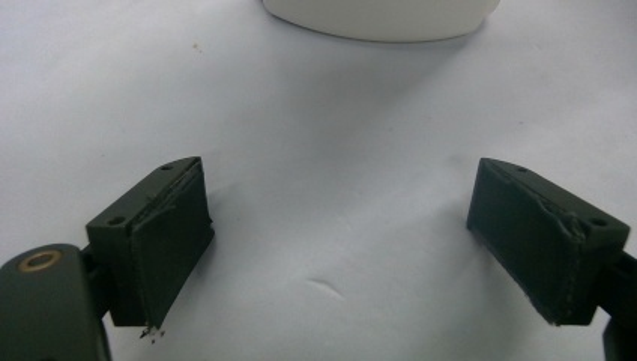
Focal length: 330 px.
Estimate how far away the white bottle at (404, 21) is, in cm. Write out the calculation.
Actual span ≈ 7.9 cm
Endpoints: (290, 21), (481, 21)
Span in the image = 481 - 290 = 191 px
Depth = focal length * actual span / span in the image = 330 * 7.9 / 191 = 13.6 cm
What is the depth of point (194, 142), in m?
0.113
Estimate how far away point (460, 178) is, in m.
0.109
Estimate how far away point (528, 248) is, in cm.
7.0
